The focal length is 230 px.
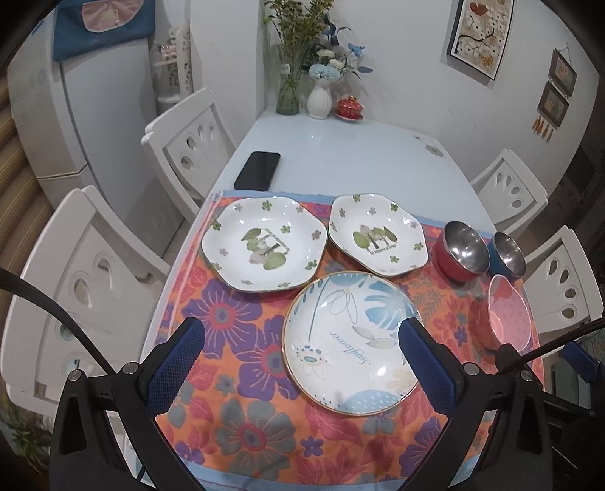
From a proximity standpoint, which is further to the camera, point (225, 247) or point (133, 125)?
point (133, 125)

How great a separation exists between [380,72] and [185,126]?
748 millimetres

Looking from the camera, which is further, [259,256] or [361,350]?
[259,256]

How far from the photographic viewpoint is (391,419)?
0.234m

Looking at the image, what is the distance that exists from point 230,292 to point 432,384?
0.305 m

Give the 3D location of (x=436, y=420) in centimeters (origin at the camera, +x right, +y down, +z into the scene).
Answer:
(19.9, 24.5, 22.6)

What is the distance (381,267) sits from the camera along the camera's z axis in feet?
1.173

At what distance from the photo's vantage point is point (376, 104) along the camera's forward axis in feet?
2.618

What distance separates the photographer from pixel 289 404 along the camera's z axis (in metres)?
0.243

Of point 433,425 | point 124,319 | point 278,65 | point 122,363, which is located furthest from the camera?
point 278,65

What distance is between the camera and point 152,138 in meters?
0.373

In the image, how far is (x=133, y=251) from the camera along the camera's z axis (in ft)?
1.235

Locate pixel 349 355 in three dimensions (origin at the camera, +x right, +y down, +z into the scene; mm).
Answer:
(66, 138, 282)

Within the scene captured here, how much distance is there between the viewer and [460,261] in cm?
37.9

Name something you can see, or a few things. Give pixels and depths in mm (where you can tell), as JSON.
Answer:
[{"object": "white table", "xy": [340, 159], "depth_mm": 600}, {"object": "black phone", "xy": [257, 171], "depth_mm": 522}, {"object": "blue steel-lined bowl", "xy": [506, 257]}, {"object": "red steel-lined bowl", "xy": [461, 251], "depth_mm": 380}, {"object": "pink bowl", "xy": [506, 317]}, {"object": "round blue-leaf plate", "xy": [354, 340], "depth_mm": 295}]

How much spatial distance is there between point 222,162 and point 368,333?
62.4 centimetres

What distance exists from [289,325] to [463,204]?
60.2 centimetres

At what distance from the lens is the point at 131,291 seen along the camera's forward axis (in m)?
0.363
